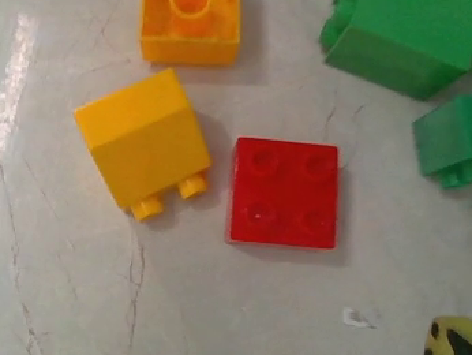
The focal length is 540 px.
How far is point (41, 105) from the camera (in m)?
0.183
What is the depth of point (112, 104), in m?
0.153
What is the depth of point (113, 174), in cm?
15.5
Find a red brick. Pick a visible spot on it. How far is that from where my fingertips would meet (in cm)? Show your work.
Where the fingertips would meet: at (209, 347), depth ≈ 9.3 cm
Red brick: at (284, 191), depth ≈ 16.0 cm
Forward = object depth - fingertip depth = 16.0 - 9.3 = 6.7 cm
Right of the fingertips ≈ 2.3 cm
Down from the fingertips ≈ -2.1 cm
Total distance = √(forward² + right² + down²) = √(6.7² + 2.3² + (-2.1)²) = 7.4 cm
